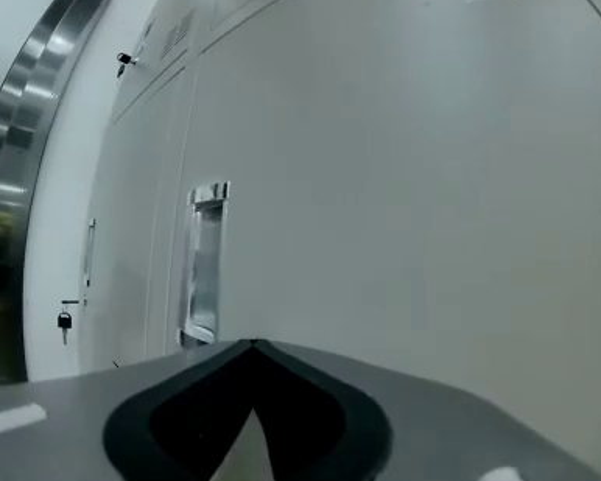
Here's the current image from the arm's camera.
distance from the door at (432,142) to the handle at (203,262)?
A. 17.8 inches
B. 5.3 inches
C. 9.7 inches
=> B. 5.3 inches
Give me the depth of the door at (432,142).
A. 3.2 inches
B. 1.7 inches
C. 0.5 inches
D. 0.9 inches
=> A. 3.2 inches
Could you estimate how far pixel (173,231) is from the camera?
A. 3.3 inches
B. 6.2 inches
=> B. 6.2 inches
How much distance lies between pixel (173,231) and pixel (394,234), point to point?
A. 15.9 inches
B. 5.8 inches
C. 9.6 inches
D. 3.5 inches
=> B. 5.8 inches
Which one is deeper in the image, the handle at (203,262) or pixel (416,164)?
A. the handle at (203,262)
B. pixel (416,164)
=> A. the handle at (203,262)
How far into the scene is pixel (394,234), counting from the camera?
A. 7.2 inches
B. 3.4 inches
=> B. 3.4 inches
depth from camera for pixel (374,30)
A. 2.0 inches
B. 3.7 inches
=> B. 3.7 inches
